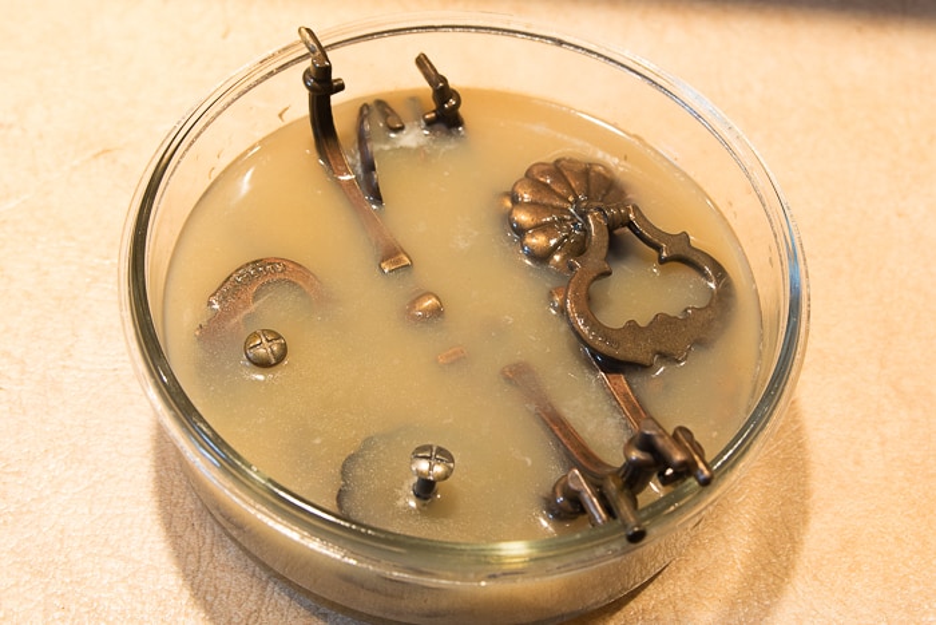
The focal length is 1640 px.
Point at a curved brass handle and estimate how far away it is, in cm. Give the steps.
Location: (662, 323)
Opposite edges: (580, 206), (691, 344)
Size in the image = √((691 − 580)² + (344 − 206)²) = 177 px
Real size ≈ 3.9 cm
Distance from the camera = focal length × real size / size in the image = 1640 × 3.9 / 177 = 36.1 cm
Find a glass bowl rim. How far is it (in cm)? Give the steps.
Location: (388, 541)
Opposite edges: (126, 311), (805, 311)
Size in the image = 805 − 126 = 679 px
Real size ≈ 14.1 cm
Distance from the camera = focal length × real size / size in the image = 1640 × 14.1 / 679 = 34.1 cm
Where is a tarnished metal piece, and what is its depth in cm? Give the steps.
Location: (337, 155)
Opposite edges: (300, 30), (388, 271)
Size in the image = √((388 − 300)² + (271 − 30)²) = 257 px
Real size ≈ 5.9 cm
Distance from the camera = focal length × real size / size in the image = 1640 × 5.9 / 257 = 37.6 cm
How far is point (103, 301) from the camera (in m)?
0.402
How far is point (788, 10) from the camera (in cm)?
49.1
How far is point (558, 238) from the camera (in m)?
0.374
